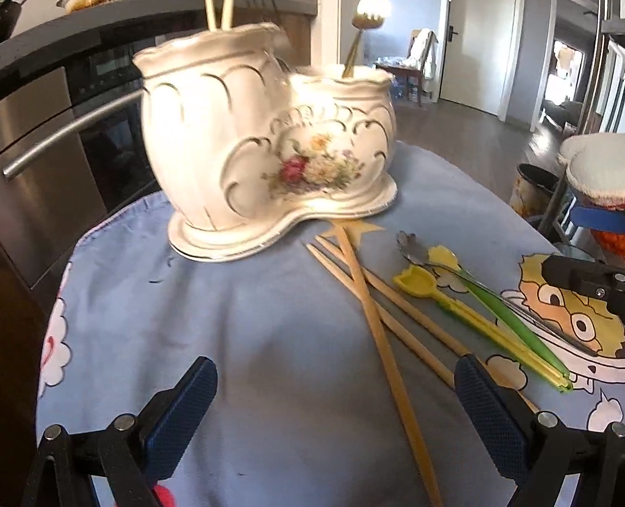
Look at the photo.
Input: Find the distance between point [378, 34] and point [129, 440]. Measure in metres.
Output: About 3.729 metres.
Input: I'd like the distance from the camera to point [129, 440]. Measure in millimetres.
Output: About 55 millimetres.
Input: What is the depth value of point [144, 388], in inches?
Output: About 5.1 inches.
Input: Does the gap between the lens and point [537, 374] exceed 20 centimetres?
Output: No.
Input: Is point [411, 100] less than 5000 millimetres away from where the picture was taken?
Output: Yes.
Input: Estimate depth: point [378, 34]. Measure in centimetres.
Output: About 264.1 centimetres.
